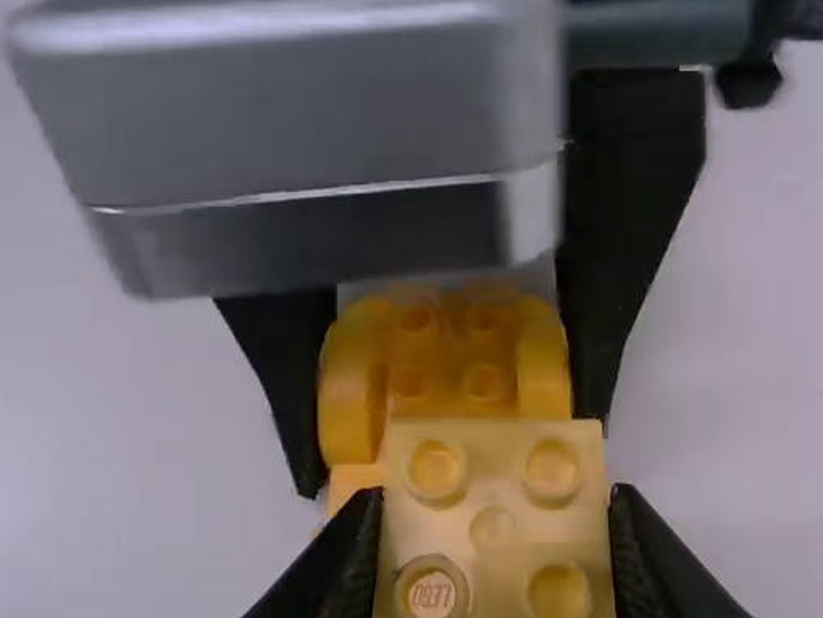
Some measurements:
Q1. How much distance separates the camera from the yellow block near x=494, y=565, in m? Digits only.
A1. 0.084

